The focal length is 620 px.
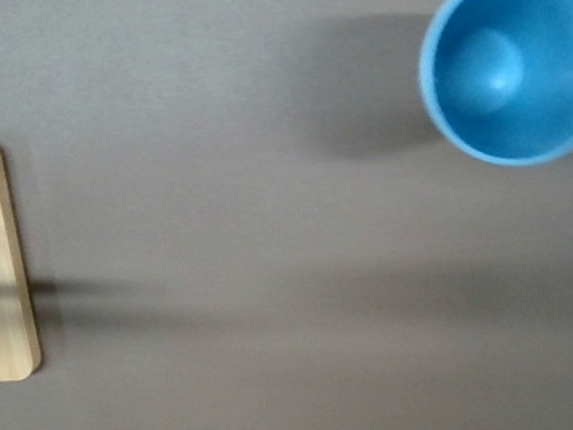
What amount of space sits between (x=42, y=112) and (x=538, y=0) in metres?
0.28

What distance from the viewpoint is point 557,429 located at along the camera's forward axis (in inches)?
15.35

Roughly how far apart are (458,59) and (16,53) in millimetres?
259

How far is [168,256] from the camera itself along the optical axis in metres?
0.39

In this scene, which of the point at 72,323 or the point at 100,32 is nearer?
the point at 100,32

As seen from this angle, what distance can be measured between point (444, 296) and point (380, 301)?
39 millimetres

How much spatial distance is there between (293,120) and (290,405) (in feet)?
0.61

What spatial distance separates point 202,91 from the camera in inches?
14.57

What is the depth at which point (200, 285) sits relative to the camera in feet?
1.29

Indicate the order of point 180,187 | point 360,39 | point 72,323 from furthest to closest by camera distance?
point 72,323 → point 180,187 → point 360,39

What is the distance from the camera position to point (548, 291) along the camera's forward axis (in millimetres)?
373

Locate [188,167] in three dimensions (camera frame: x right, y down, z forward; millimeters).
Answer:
(-60, -29, 380)

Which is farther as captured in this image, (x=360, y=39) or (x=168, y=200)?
(x=168, y=200)

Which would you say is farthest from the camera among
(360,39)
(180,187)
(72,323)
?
(72,323)

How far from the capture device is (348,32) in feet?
1.17

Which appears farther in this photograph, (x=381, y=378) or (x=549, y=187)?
(x=381, y=378)

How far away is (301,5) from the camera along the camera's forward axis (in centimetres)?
35.5

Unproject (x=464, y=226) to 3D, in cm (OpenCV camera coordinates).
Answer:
(10.7, 0.7, 37.0)

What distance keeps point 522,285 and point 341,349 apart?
118 mm

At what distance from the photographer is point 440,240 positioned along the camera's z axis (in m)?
0.37

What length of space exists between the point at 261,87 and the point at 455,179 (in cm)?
12.6

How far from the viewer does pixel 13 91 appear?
0.38 metres

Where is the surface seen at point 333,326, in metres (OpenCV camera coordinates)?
(0.030, 0.071, 0.391)
